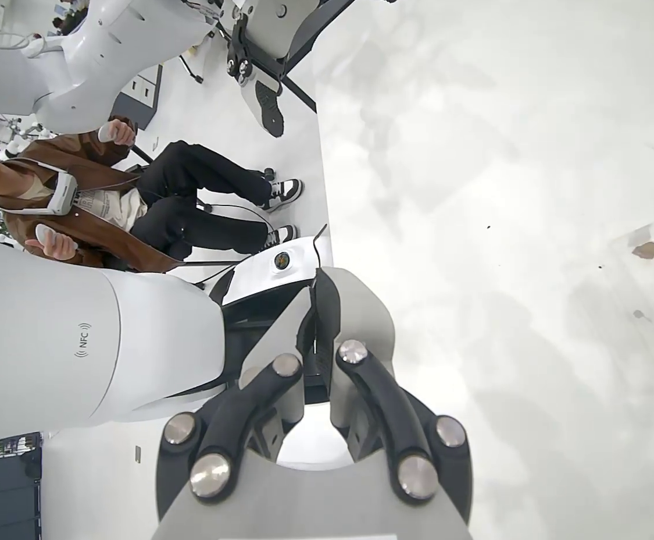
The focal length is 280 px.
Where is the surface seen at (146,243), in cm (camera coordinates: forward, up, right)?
(96.4, 8.5, -63.2)

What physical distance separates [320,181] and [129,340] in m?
0.928

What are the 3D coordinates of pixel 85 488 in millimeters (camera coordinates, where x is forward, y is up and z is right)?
(1841, -1552, -1715)

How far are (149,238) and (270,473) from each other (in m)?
1.082

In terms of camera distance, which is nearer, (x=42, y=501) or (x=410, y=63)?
(x=410, y=63)

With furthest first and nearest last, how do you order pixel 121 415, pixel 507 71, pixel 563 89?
pixel 121 415 > pixel 507 71 > pixel 563 89

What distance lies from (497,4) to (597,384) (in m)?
0.330

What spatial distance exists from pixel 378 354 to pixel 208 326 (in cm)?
44.4

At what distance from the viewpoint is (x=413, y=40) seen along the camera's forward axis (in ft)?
0.956

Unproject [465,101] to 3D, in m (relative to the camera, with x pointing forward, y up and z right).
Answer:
(0.250, 0.153, 0.126)

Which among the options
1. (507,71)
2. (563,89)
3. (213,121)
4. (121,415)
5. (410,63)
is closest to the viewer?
(563,89)

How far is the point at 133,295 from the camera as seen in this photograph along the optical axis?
366 millimetres

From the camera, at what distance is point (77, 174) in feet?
2.965

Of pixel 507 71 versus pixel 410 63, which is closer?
pixel 507 71

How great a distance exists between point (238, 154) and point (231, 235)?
74.0 cm

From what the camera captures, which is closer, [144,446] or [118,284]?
[118,284]

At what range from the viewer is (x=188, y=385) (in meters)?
0.415

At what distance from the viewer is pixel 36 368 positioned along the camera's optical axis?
0.864 feet

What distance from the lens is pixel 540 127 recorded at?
21.1 centimetres

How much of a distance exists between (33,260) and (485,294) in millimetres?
467

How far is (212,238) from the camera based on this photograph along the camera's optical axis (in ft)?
3.156

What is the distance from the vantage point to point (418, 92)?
11.03 inches

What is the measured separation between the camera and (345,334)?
0.086 m
